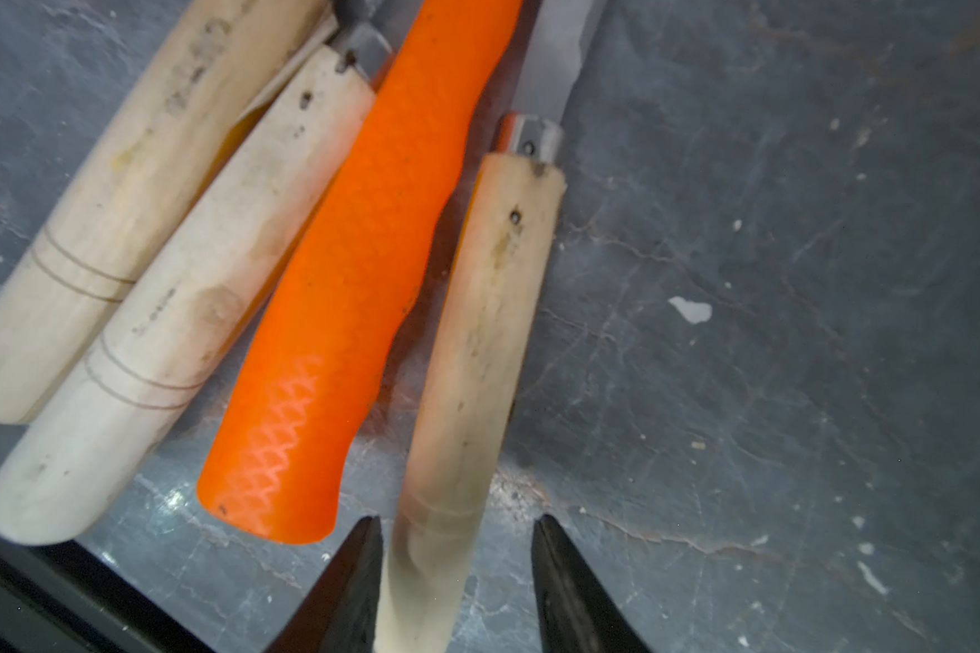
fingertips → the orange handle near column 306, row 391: 5.2 cm
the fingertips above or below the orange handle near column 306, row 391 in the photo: below
